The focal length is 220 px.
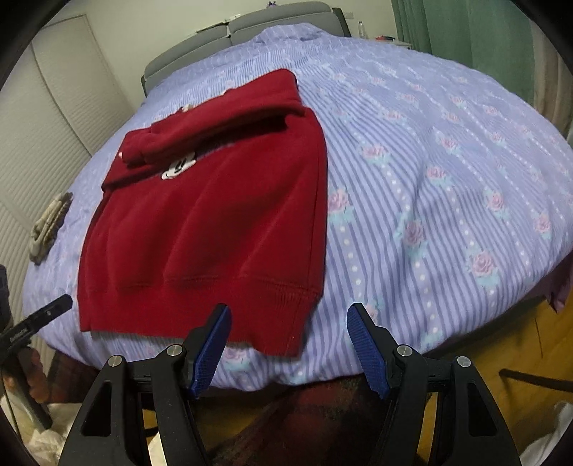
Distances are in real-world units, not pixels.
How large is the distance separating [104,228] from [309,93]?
321 millimetres

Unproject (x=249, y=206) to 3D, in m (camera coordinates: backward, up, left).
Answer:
(-0.154, 0.028, 0.028)

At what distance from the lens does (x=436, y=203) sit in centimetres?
13.1

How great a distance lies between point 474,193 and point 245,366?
0.210 metres

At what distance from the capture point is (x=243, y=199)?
6.19 inches

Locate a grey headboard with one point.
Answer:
(272, 17)

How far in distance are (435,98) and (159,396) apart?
0.365 meters

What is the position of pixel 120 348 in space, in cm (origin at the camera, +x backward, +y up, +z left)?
(-14.7, -9.8, 16.0)

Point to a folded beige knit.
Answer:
[48, 226]

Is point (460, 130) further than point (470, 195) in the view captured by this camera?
Yes

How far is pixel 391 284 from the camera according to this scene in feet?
0.389

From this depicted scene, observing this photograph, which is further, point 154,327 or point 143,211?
point 143,211

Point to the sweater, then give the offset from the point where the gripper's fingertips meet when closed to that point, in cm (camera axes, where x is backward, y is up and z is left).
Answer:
[215, 222], offset (-2.4, 5.3, 5.5)

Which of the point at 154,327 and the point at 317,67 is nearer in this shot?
the point at 154,327

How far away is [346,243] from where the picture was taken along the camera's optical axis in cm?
13.7

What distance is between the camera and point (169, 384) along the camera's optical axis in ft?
0.179

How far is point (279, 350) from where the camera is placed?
118 millimetres

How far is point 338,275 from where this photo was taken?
5.11 inches

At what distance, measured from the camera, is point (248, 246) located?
0.479 ft

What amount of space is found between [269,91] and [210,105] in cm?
8.2
